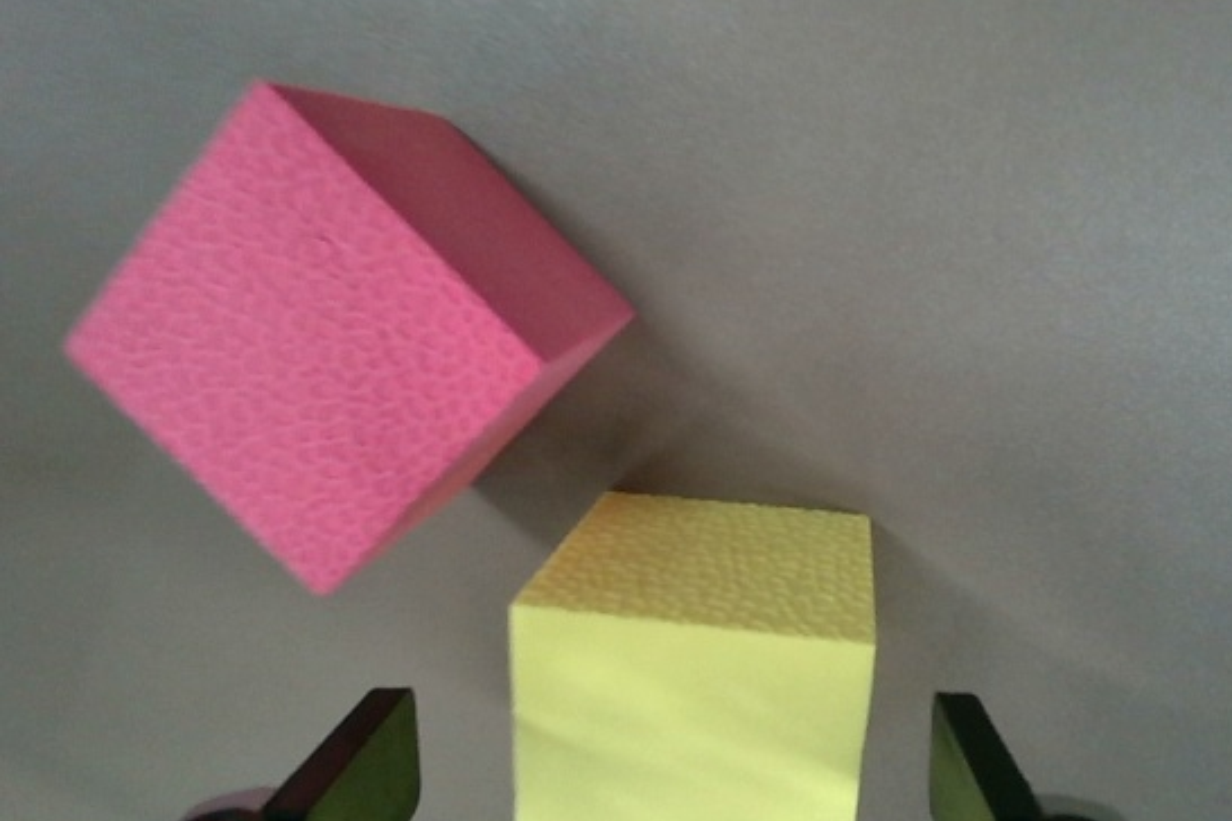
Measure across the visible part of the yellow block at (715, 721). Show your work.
Physical size ≈ 5.6 cm
Endpoints: (516, 703), (862, 735)
Size in the image = √((862 − 516)² + (735 − 703)²) = 347 px
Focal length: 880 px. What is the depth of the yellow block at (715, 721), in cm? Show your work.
Distance = focal length × physical size / size in the image = 880 × 5.6 / 347 = 14.2 cm
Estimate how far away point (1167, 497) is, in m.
0.18
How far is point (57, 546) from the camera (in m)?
0.22
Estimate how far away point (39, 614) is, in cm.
23.0
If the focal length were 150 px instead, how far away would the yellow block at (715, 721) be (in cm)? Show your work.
Distance = focal length × physical size / size in the image = 150 × 5.6 / 347 = 2.4 cm
